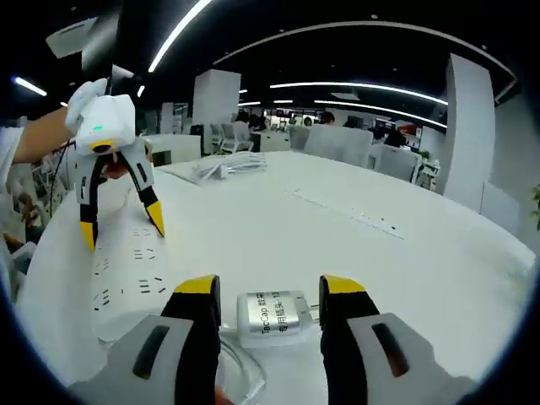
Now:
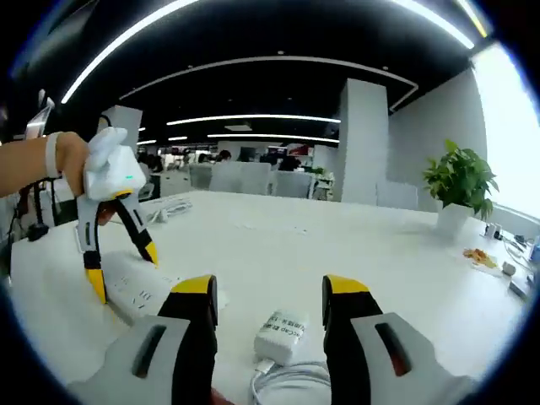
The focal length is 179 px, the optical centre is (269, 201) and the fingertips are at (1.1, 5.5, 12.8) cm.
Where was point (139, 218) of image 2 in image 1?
[144, 174]
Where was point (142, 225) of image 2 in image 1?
[146, 182]
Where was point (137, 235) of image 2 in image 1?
[141, 193]
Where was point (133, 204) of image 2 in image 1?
[138, 158]
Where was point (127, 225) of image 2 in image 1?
[134, 180]
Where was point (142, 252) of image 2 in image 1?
[147, 213]
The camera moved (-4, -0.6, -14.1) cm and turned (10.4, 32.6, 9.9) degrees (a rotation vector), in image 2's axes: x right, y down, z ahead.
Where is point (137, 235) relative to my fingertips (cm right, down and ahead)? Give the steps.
Same point in image 1: (141, 193)
Lens distortion: too large to triangulate
Estimated depth ≈ 20.3 cm
Right of the camera ≈ -19.0 cm
Down from the camera ≈ 5.0 cm
Offset = (right, down, depth) - fingertips = (-19.0, 5.0, 20.3) - (1.1, 5.5, 12.8) = (-20.1, -0.5, 7.5) cm
Is that point where the fingertips would close? no
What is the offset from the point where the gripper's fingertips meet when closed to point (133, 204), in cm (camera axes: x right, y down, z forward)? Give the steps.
Same point in image 1: (138, 158)
Lens distortion: too large to triangulate
Estimated depth ≈ 20.5 cm
Right of the camera ≈ -19.8 cm
Down from the camera ≈ 0.5 cm
Offset = (right, down, depth) - fingertips = (-19.8, 0.5, 20.5) - (1.1, 5.5, 12.8) = (-20.9, -5.0, 7.7) cm
Is that point where the fingertips would close? no
